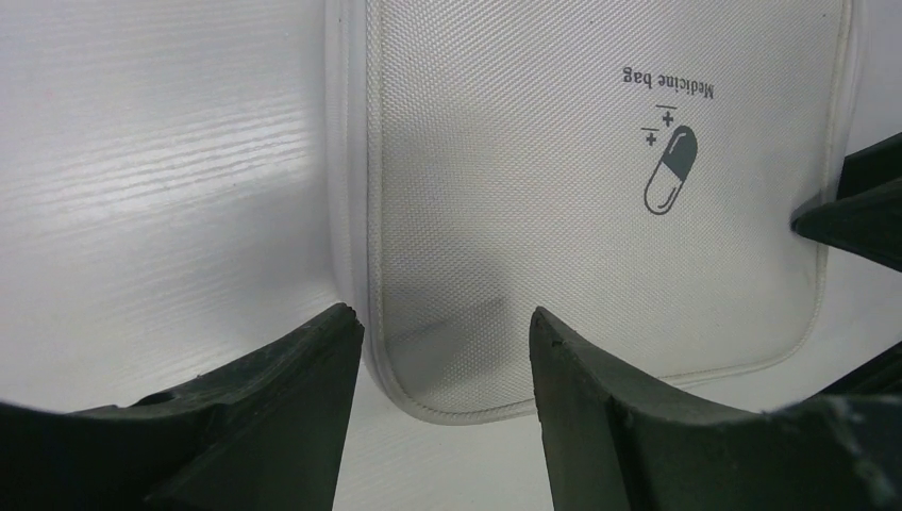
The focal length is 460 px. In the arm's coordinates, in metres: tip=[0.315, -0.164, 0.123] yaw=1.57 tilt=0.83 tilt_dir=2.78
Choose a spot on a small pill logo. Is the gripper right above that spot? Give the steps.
Small pill logo: pixel (678, 159)
Going straight down, the gripper lands at: (423, 298)
Error right in the image ~ 0.116 m
Error up in the image ~ 0.054 m
Image right, in the arm's axes = (cos(yaw), sin(yaw)) = (cos(1.57), sin(1.57)) = (0.001, 1.000)
Image up, in the arm's axes = (-sin(yaw), cos(yaw)) = (-1.000, 0.001)
Move = error right * image right + error up * image up = 0.116 * (0.001, 1.000) + 0.054 * (-1.000, 0.001) = (-0.054, 0.116) m
New position = tip + move = (0.315, -0.164) + (-0.054, 0.116) = (0.261, -0.048) m
Distance to move = sqrt((-0.054)**2 + 0.116**2) = 0.128 m
Lined up (within 0.02 m)? 0.128 >= 0.02, so no
